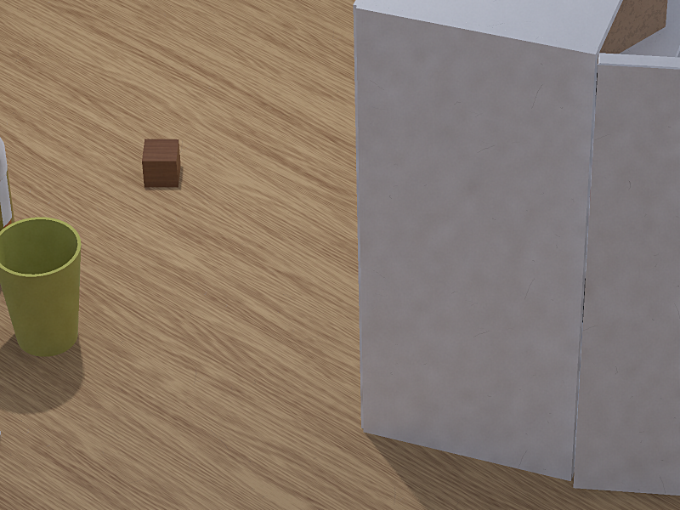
viewer distance to the block located at (x=161, y=163):
2.52 meters
lens-to-pixel (x=567, y=410) distance:
2.18 meters
further back: pixel (x=552, y=126) or pixel (x=205, y=360):
pixel (x=205, y=360)
